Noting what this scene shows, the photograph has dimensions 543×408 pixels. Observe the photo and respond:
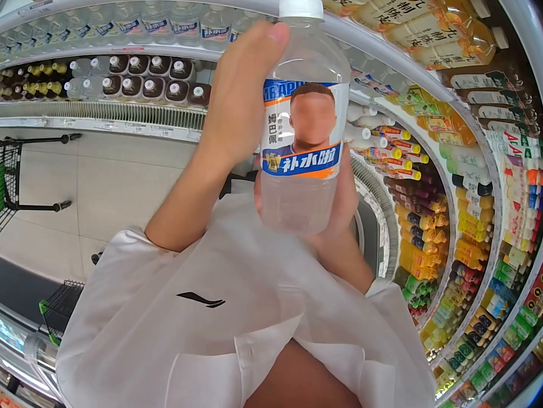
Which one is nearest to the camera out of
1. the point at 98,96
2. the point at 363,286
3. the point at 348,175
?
the point at 348,175

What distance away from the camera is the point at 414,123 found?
66.4 centimetres

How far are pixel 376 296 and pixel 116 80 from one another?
96.3cm

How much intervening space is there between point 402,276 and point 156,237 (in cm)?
164.2

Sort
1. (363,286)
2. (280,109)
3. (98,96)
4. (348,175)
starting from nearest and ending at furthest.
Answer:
(280,109)
(348,175)
(363,286)
(98,96)

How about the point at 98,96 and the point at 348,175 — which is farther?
the point at 98,96

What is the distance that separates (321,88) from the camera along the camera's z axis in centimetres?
12.6

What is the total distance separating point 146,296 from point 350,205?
21.3 centimetres

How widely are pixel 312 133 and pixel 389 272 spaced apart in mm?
1635

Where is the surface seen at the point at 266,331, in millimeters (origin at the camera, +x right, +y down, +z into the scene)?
(-1, 103, 168)

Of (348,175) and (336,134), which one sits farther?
(348,175)

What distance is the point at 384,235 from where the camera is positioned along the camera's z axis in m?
1.30

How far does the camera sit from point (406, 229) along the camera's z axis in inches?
48.40

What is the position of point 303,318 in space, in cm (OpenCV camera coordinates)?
(3.8, 12.3, 22.8)

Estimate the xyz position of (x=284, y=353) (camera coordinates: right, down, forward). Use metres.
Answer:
(0.017, 0.136, 0.180)

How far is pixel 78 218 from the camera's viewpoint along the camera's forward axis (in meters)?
1.19

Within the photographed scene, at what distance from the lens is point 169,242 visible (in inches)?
10.65

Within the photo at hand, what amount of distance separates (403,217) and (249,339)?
4.337ft

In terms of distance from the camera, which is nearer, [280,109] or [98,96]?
[280,109]

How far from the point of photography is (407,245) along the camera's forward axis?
129.0cm

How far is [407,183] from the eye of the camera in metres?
0.97

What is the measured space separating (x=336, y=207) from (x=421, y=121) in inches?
27.67

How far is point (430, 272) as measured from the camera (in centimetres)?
120.5
